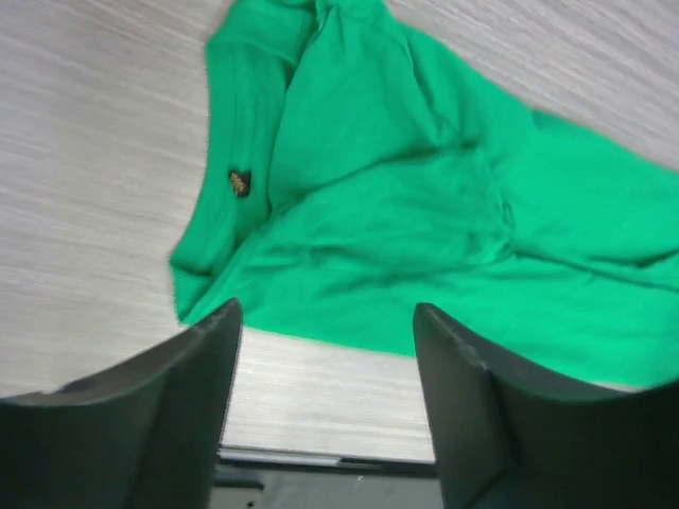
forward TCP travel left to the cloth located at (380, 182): 143mm
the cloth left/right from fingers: 32mm to the right
